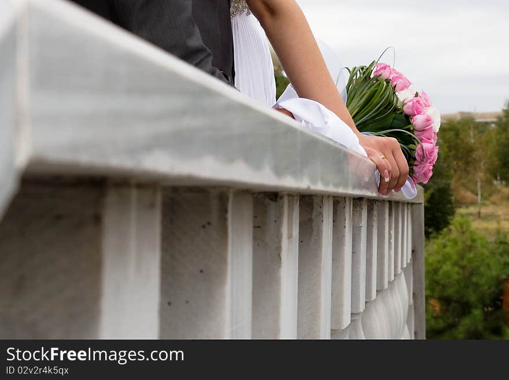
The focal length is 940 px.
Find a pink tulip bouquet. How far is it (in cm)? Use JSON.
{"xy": [395, 114], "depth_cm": 167.0}
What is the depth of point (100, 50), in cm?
74.5
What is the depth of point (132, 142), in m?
0.759
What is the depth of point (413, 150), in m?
1.652
